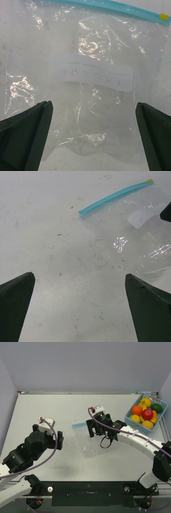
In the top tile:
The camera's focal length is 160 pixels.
[request] Euclidean distance, fingertips → the zip-top bag near [89, 71]? I need it in metres.
[reply] 0.131 m.
